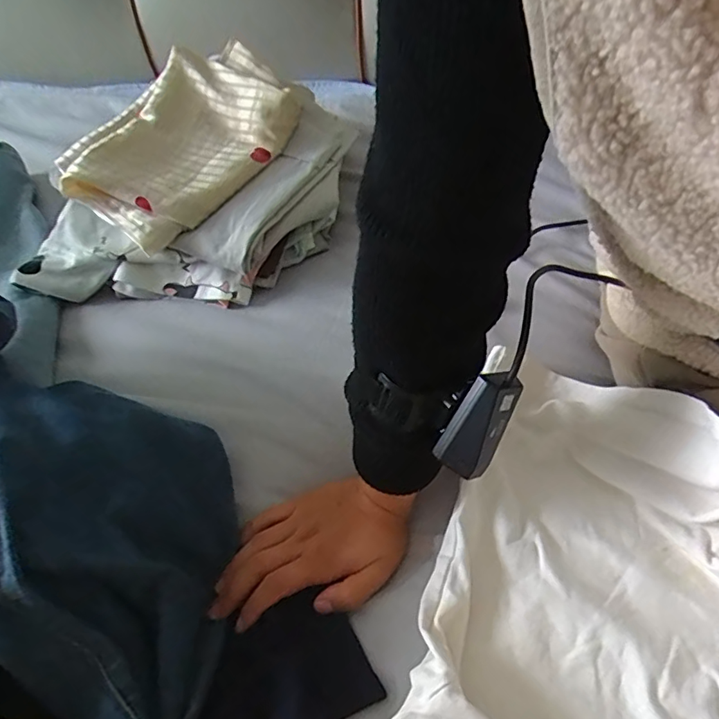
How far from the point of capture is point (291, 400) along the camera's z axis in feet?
1.533

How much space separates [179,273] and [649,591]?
0.512 m

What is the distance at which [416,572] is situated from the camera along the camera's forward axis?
0.379m

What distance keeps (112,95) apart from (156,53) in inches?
5.14

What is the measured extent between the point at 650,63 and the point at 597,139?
37mm

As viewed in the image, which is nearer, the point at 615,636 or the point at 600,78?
the point at 600,78

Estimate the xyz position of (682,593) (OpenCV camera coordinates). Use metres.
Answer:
(0.218, 0.158, 0.336)

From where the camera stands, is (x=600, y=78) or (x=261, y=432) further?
(x=261, y=432)

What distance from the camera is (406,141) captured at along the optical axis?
0.265 metres

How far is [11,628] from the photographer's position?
0.276 metres

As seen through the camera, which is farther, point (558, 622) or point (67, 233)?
point (67, 233)

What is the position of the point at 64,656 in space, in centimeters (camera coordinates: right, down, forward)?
(-16.7, 16.8, 28.2)

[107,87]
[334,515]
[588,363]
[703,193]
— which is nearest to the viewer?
[703,193]

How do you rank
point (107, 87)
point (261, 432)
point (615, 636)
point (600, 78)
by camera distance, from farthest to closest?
point (107, 87) > point (261, 432) > point (615, 636) > point (600, 78)

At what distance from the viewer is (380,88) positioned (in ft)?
0.831

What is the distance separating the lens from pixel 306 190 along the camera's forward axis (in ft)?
1.805

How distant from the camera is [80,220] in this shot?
558 millimetres

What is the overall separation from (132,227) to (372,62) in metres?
0.455

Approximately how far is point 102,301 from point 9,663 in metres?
0.381

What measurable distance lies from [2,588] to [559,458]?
39.2 cm

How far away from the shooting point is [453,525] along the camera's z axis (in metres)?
0.373

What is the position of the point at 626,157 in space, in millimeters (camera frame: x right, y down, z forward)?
(104, -79, 195)

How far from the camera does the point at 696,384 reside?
13.92 inches
